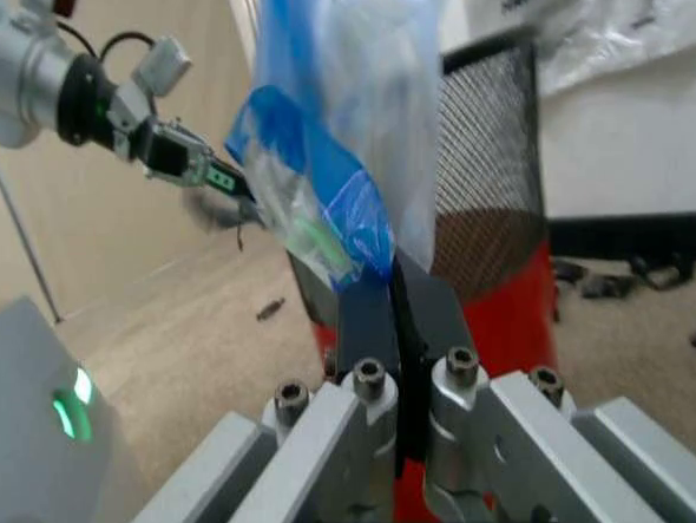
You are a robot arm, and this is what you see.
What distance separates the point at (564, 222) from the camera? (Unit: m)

Roughly 0.591 m.

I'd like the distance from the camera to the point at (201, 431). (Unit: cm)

It's about 58.0 cm away.

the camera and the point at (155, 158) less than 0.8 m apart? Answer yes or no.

yes

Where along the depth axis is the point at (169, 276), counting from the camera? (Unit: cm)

About 183.9 cm from the camera.

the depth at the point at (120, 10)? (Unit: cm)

Estimated at 192.6 cm.

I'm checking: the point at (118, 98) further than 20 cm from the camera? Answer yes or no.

yes

